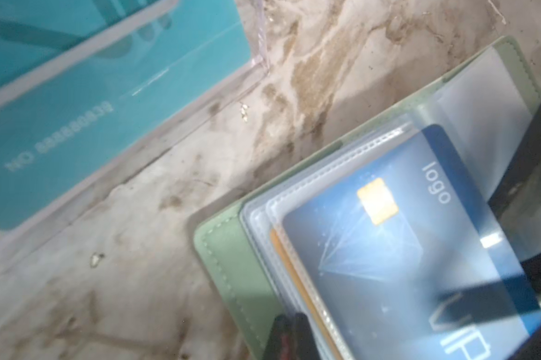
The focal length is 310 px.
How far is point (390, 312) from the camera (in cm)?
8.9
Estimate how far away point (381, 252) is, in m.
0.088
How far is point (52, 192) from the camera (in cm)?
8.4
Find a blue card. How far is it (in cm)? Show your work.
Location: (411, 264)
Edges: (346, 343), (511, 250)
Size in the image = sqrt((511 - 346)^2 + (343 - 250)^2) = 189 px
True size: about 5.3 cm
Depth = focal length * true size / size in the image = 310 * 5.3 / 189 = 8.7 cm
